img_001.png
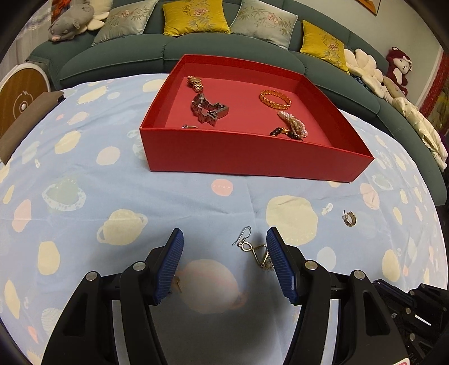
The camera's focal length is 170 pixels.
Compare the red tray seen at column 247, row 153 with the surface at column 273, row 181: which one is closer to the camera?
the red tray seen at column 247, row 153

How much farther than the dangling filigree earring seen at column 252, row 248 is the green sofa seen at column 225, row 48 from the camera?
48.7 centimetres

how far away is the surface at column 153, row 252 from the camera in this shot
8.8 centimetres

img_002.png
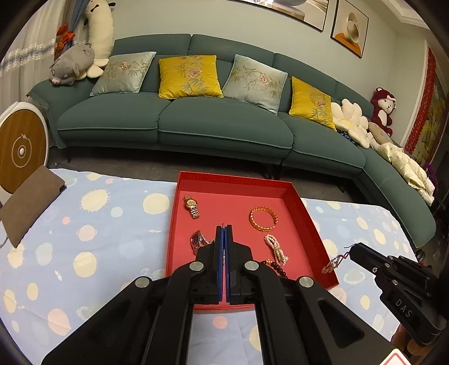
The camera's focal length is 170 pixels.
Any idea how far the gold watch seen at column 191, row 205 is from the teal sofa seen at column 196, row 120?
59.4 centimetres

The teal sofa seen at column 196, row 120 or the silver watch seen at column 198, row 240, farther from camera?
the teal sofa

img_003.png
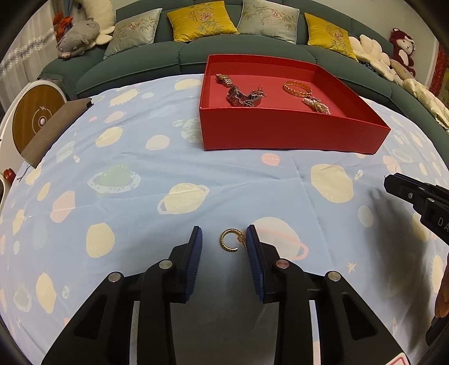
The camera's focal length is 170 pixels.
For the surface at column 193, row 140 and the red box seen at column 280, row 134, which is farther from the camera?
the surface at column 193, row 140

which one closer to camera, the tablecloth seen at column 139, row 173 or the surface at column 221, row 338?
the surface at column 221, row 338

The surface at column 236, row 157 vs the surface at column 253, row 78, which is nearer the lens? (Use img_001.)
the surface at column 236, row 157

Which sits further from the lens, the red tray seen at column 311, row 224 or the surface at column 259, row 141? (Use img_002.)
the surface at column 259, row 141

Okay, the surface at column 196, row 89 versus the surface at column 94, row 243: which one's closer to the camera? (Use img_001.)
the surface at column 94, row 243

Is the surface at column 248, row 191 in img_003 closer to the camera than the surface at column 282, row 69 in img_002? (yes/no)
yes

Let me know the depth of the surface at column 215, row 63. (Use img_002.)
104.7 centimetres

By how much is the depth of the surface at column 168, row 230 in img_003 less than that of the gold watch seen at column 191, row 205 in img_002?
18.0 centimetres

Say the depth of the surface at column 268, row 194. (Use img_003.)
14.6 centimetres

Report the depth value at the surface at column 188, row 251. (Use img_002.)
25.1 centimetres

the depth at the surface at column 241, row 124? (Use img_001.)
21.1 centimetres

